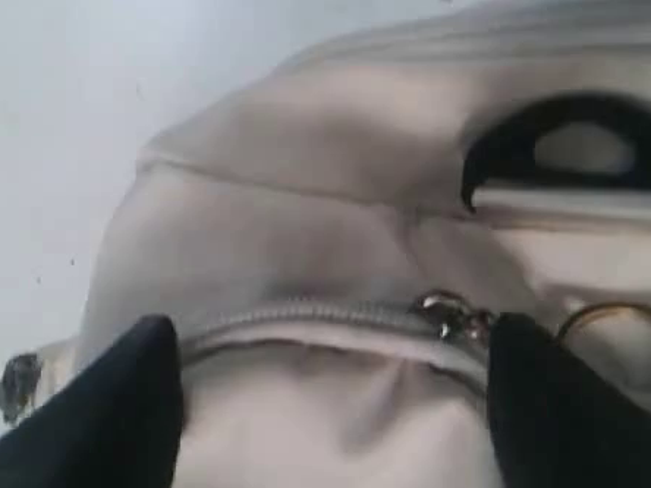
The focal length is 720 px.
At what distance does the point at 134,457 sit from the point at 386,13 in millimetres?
331

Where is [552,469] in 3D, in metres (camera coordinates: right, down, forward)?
(0.028, 0.028, 0.095)

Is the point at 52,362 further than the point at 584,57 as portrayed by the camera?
Yes

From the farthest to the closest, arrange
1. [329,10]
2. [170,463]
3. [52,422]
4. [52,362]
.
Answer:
[329,10], [52,362], [170,463], [52,422]

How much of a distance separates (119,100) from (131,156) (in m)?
0.043

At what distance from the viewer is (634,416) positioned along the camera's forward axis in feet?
0.286

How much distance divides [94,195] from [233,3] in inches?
5.61

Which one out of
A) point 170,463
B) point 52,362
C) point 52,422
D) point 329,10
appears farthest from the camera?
point 329,10

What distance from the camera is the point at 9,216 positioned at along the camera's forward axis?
0.443 meters

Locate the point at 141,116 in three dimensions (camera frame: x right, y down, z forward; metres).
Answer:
(-0.111, -0.077, 0.429)

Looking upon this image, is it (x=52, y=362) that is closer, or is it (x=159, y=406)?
(x=159, y=406)

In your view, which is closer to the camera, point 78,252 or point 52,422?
point 52,422

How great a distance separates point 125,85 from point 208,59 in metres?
0.059

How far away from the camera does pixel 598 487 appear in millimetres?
80

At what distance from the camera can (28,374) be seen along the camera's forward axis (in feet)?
0.664

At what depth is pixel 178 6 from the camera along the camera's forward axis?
0.446 m

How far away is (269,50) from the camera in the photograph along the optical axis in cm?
40.8

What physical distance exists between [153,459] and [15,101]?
0.430 m

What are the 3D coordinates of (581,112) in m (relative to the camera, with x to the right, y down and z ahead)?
(0.054, -0.028, 0.152)

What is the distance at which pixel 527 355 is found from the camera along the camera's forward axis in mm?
103

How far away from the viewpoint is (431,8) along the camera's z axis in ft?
1.234

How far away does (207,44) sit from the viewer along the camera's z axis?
42.7 centimetres
